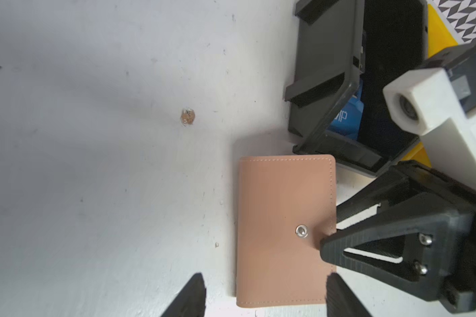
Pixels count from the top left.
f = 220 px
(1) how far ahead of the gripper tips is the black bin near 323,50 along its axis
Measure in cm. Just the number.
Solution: 15
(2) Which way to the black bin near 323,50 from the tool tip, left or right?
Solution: right
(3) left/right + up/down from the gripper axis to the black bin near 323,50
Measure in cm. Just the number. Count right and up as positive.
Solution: (6, 7)
